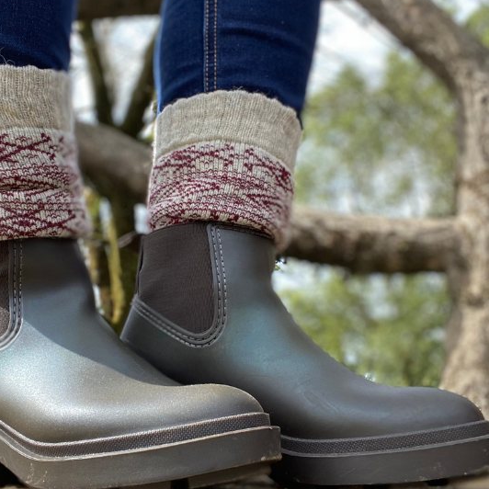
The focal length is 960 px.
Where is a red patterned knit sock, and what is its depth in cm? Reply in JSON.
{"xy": [226, 162], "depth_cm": 76.8}
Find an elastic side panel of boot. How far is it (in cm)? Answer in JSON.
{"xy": [178, 276], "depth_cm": 78.0}
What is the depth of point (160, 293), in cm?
78.5
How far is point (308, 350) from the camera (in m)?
0.760
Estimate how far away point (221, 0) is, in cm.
80.0
